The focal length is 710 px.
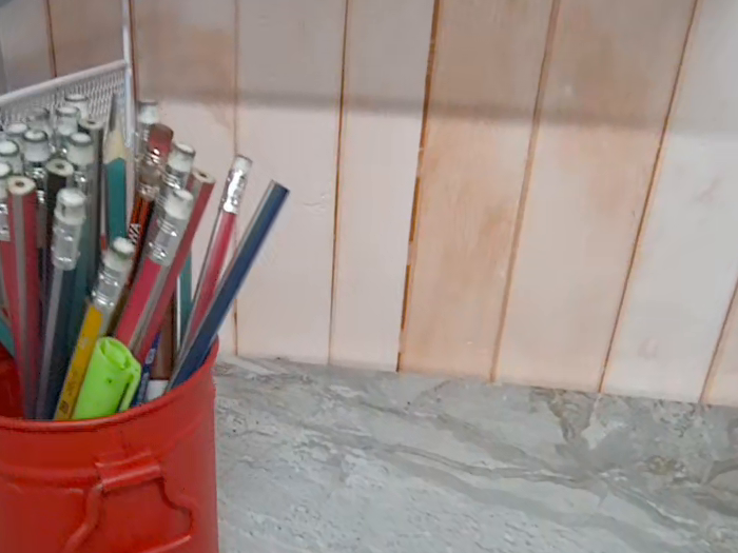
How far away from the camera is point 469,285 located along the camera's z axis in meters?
0.480

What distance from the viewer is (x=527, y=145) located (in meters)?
0.452

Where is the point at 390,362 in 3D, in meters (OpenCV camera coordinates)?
(0.011, 0.059, 0.497)

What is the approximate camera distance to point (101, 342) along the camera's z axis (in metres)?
0.193

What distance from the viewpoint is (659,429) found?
429mm

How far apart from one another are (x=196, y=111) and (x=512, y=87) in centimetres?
18.7

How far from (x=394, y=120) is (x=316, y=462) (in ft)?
0.649

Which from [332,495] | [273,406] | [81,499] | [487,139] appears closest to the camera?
[81,499]

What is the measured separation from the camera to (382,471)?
370mm

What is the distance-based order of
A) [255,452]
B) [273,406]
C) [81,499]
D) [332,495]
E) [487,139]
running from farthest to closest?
[487,139]
[273,406]
[255,452]
[332,495]
[81,499]

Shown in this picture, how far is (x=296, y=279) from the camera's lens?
0.477 m

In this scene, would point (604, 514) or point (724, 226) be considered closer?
point (604, 514)

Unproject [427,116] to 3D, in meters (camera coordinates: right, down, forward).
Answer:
(0.030, -0.086, 0.445)

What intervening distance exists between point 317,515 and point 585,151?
0.259m

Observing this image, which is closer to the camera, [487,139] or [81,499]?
[81,499]

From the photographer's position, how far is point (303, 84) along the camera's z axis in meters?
0.438

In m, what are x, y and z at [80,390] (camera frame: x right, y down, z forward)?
(-0.086, 0.032, 0.197)

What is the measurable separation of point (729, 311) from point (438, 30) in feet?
0.803

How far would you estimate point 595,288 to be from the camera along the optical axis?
0.481 meters

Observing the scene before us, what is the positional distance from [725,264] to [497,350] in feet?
0.462

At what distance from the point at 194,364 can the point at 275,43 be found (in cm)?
25.6

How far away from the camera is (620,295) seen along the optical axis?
48.2 centimetres

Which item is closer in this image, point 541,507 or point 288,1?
point 541,507
